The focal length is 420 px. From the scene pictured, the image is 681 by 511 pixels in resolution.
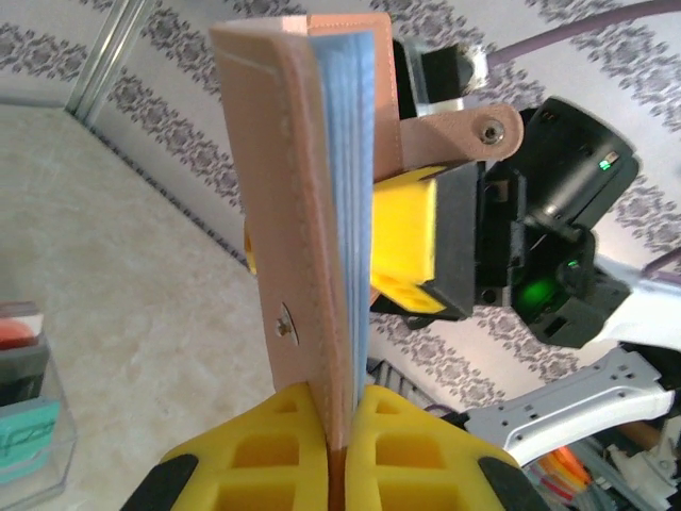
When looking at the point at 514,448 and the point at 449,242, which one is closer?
the point at 449,242

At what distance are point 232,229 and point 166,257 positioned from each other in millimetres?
204

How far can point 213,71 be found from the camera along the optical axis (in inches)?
28.09

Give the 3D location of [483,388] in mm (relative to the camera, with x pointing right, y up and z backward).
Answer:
(272, -234, -756)

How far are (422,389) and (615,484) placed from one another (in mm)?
780

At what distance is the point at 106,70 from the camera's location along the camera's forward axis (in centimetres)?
73.9

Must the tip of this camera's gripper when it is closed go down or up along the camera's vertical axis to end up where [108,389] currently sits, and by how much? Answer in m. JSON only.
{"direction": "down", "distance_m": 0.086}

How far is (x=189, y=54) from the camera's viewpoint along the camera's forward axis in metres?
0.715

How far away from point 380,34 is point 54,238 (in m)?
0.477

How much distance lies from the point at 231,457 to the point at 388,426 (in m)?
0.027

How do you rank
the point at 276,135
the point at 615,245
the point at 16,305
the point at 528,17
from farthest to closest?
the point at 615,245 → the point at 528,17 → the point at 16,305 → the point at 276,135

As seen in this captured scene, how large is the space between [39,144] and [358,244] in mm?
698

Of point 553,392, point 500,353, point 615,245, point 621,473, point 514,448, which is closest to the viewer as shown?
point 514,448

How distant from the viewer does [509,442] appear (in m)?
0.409

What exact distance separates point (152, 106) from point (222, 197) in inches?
8.09

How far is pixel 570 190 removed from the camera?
8.87 inches

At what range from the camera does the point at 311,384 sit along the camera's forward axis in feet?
0.264

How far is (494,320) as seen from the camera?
0.722 m

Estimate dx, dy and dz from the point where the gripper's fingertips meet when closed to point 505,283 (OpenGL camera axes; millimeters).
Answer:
(73, 24, -85)

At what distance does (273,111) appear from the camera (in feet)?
0.199

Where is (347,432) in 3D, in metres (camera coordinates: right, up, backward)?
(0.002, -0.029, -0.070)

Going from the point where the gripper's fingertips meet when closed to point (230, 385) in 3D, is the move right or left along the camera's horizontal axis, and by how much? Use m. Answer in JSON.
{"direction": "left", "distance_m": 0.121}

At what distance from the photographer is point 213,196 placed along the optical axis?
0.772m

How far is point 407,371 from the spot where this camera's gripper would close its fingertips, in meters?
0.720

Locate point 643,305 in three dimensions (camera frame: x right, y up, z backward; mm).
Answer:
(234, -35, -313)

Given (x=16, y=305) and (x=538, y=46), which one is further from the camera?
(x=16, y=305)

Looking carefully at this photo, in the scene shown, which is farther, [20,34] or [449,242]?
[20,34]
